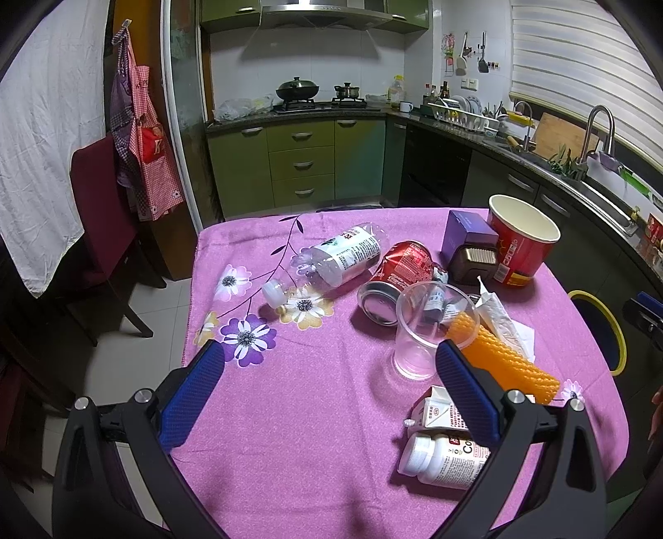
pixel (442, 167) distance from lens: 1.21 meters.
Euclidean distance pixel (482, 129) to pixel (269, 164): 1.42 meters.
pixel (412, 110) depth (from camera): 1.73 meters.
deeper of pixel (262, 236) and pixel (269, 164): Pixel (269, 164).
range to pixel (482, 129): 1.16 meters.
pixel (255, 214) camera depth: 1.84 meters.
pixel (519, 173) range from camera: 0.74 meters.
